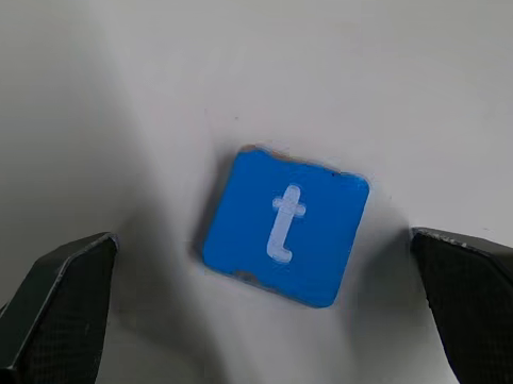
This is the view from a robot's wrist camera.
Q: the blue block how wide
A: About 3.2 cm
Q: If I'm looking through this camera, how far away is the blue block?
A: About 9.9 cm
